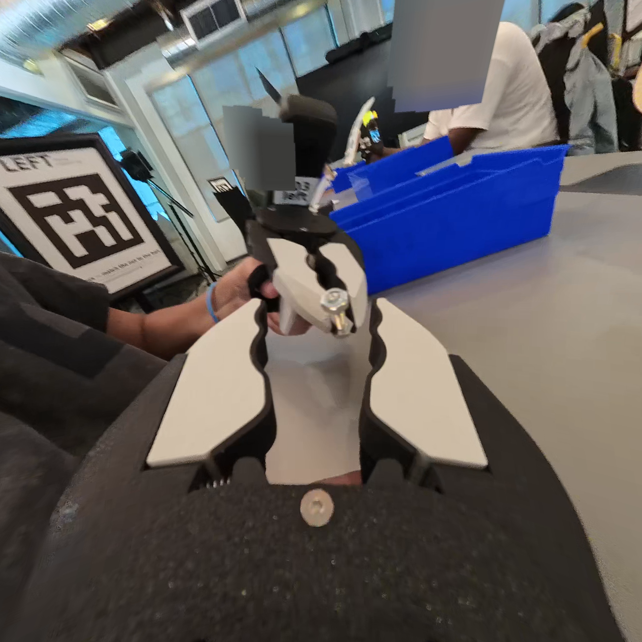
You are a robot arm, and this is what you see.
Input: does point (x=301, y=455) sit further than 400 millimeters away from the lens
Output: Nope.
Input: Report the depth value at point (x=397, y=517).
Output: 48 millimeters.
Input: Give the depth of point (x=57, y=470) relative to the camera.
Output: 188 millimeters.
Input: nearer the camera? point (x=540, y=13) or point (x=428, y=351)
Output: Point (x=428, y=351) is closest.
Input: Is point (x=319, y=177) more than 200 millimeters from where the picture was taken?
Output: Yep.
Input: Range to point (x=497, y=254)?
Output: The depth is 368 millimeters.
